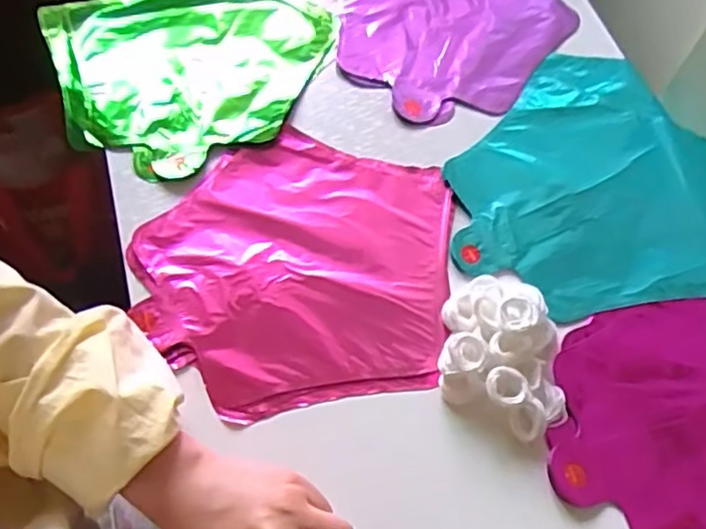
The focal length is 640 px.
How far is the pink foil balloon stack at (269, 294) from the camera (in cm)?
49.4
